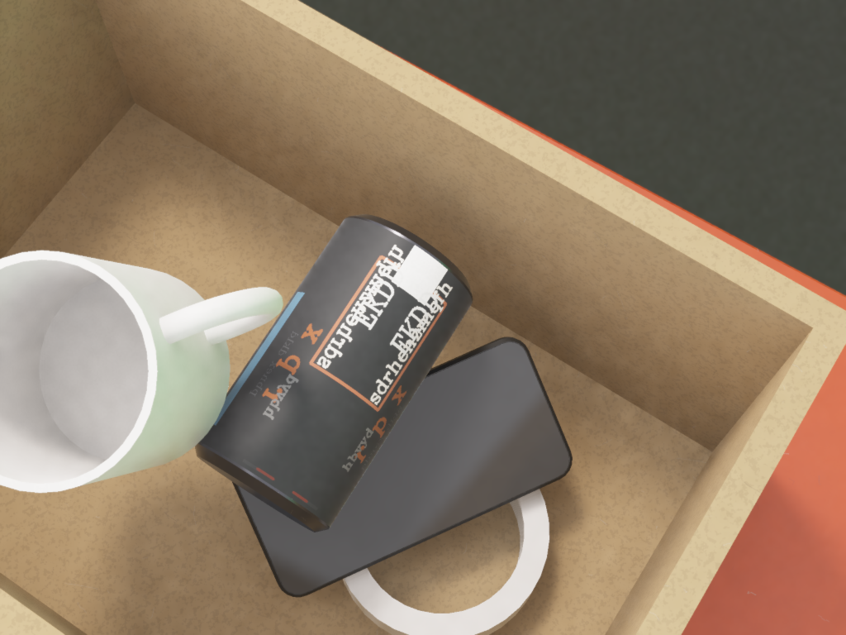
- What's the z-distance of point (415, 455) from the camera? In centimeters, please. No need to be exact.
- 57cm.
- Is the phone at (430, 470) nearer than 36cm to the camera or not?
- No.
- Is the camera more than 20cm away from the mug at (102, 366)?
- Yes.
